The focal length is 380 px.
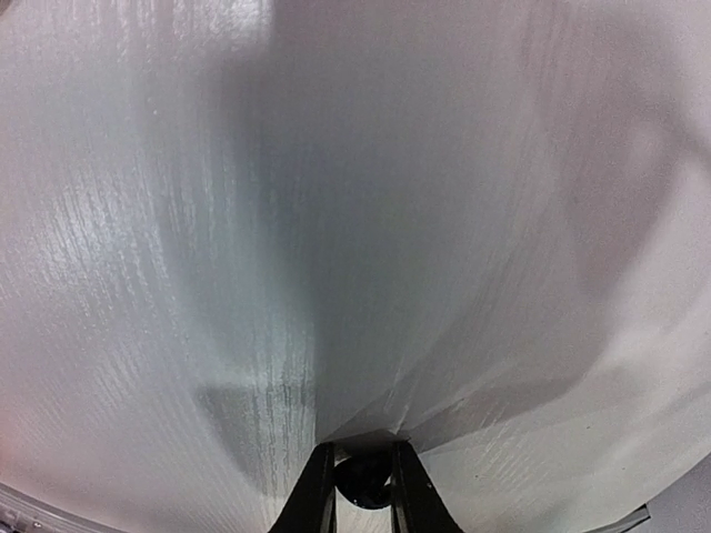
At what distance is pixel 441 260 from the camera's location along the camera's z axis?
61 mm

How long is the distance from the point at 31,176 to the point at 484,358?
0.10 m

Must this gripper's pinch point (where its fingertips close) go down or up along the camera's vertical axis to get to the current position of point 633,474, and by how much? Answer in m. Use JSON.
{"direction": "down", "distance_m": 0.060}

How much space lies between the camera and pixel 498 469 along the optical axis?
11.1 cm

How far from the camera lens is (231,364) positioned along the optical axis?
0.245 feet

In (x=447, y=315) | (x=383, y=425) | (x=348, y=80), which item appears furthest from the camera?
(x=383, y=425)

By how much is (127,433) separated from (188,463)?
2.3cm

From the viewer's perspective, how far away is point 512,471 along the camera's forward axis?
0.11 metres

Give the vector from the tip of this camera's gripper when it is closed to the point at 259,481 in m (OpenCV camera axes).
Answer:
(-0.034, 0.020, 0.017)

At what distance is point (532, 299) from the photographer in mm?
66

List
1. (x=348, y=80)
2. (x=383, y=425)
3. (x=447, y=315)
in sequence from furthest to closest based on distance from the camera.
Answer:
(x=383, y=425) → (x=447, y=315) → (x=348, y=80)

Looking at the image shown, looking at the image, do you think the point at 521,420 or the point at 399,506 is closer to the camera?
the point at 399,506

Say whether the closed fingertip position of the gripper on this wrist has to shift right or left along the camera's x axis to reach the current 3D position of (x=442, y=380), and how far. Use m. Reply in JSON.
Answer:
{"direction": "right", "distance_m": 0.017}

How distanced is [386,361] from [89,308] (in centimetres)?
6.4

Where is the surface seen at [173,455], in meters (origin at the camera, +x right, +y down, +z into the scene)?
(-0.059, 0.062, 0.102)

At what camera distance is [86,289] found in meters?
0.06

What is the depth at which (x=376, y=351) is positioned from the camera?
0.07 metres

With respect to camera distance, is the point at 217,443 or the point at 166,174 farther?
the point at 217,443

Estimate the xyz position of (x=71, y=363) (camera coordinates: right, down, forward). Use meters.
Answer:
(-0.074, 0.026, 0.077)

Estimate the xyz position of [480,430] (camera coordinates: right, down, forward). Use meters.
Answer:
(0.034, 0.045, 0.093)

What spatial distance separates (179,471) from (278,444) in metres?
0.05

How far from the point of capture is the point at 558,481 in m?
0.13

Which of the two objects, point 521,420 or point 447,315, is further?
point 521,420

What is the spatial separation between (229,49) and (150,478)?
14.8cm

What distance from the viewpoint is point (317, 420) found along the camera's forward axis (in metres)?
0.09

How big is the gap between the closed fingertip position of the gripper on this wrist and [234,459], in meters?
0.04

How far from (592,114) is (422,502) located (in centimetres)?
7.5
